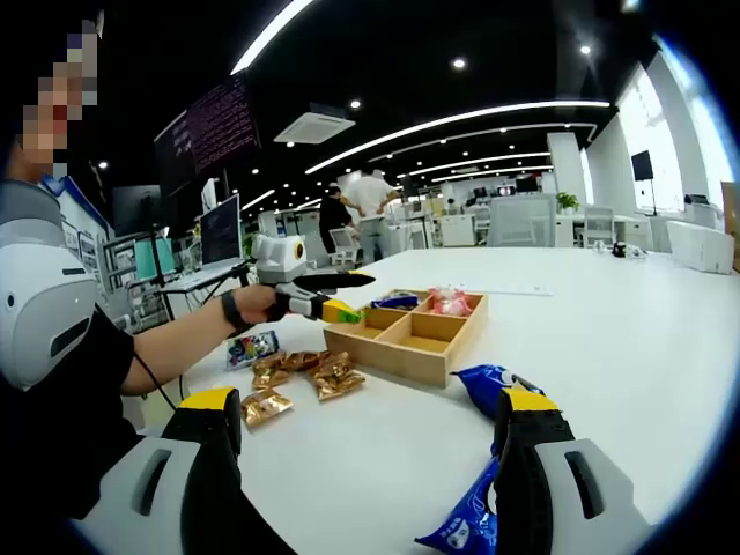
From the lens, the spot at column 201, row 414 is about 6.6cm away.
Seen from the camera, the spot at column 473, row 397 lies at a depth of 21.9cm.
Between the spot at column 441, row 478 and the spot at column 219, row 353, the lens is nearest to the spot at column 441, row 478.
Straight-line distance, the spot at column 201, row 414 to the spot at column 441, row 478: 18.3cm.
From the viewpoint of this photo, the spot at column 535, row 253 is 79.0cm away.
